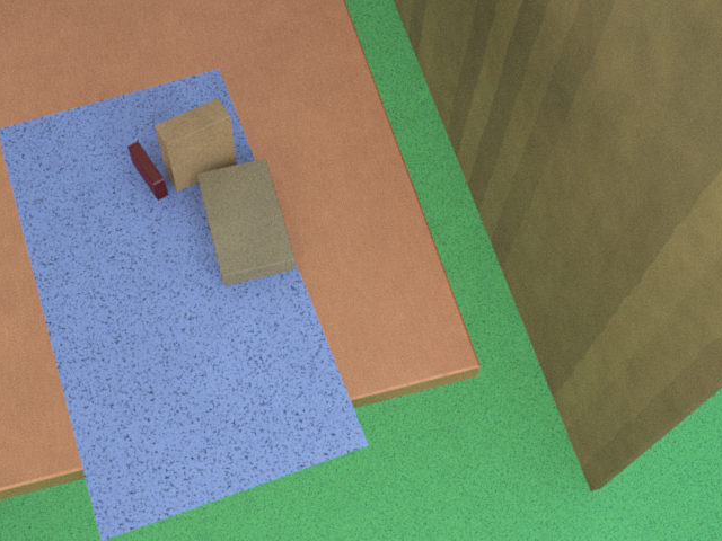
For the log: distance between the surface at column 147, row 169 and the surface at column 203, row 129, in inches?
3.0
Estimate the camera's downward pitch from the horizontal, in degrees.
63
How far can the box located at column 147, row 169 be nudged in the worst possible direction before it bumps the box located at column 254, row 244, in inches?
1.2
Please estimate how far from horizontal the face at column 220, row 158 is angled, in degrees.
90
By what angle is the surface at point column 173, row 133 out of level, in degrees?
1
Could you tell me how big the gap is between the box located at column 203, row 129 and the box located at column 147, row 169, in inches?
0.4
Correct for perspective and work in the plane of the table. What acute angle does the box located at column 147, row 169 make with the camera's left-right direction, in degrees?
55
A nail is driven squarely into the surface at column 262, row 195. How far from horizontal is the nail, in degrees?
90
